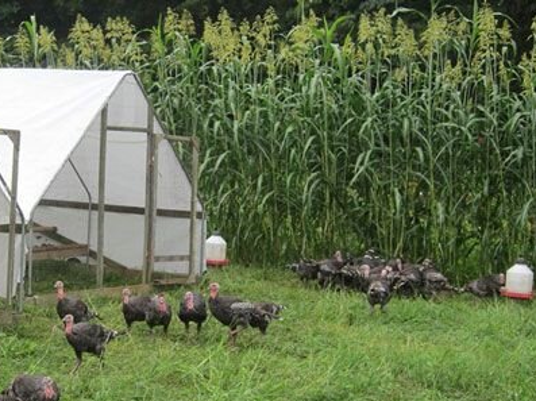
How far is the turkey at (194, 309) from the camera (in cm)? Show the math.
Edges: (197, 291), (197, 333)
True size ≈ 30.8 cm
Apparent size = 333 − 291 = 42 px
Focal length ≈ 1150 px
Depth = focal length × true size / apparent size = 1150 × 30.8 / 42 = 843.3 cm
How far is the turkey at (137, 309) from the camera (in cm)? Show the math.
Edges: (128, 287), (128, 331)
True size ≈ 33.0 cm
Apparent size = 331 − 287 = 44 px
Depth = focal length × true size / apparent size = 1150 × 33.0 / 44 = 862.5 cm
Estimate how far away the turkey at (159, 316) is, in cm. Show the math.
Edges: (164, 294), (164, 332)
True size ≈ 28.9 cm
Apparent size = 332 − 294 = 38 px
Depth = focal length × true size / apparent size = 1150 × 28.9 / 38 = 874.6 cm
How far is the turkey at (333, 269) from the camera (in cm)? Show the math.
Edges: (337, 249), (337, 288)
True size ≈ 36.4 cm
Apparent size = 288 − 249 = 39 px
Depth = focal length × true size / apparent size = 1150 × 36.4 / 39 = 1073.3 cm
